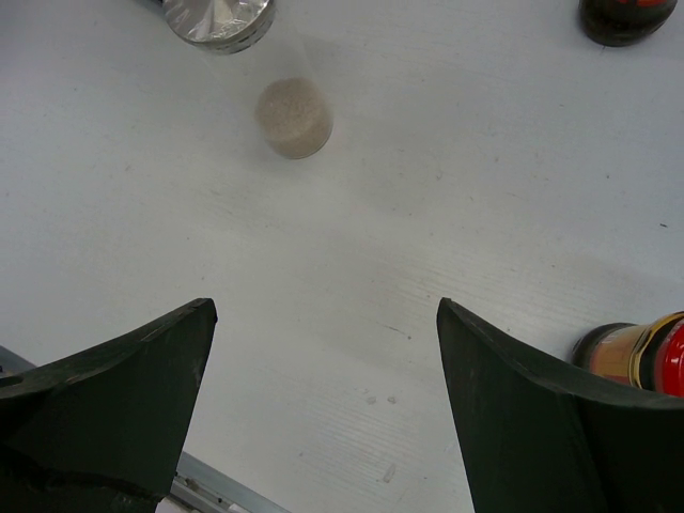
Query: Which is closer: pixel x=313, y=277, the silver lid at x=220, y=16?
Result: The silver lid at x=220, y=16
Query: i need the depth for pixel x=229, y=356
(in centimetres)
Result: 34.7 centimeters
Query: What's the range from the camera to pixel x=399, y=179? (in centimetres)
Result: 35.0 centimeters
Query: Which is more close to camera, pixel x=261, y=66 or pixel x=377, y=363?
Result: Pixel x=261, y=66
